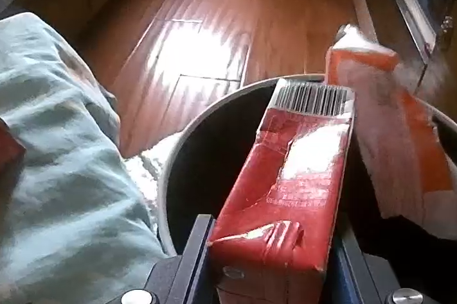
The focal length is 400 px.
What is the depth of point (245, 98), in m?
0.260
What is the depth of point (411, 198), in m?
0.180
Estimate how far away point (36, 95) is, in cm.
21.5
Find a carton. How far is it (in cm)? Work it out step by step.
Location: (286, 199)
Edge pixels: (228, 194), (337, 216)
Size in the image = √((337 - 228)² + (216 - 194)²) = 111 px
Physical size ≈ 3.1 cm
Distance = focal length · physical size / size in the image = 400 · 3.1 / 111 = 11.2 cm
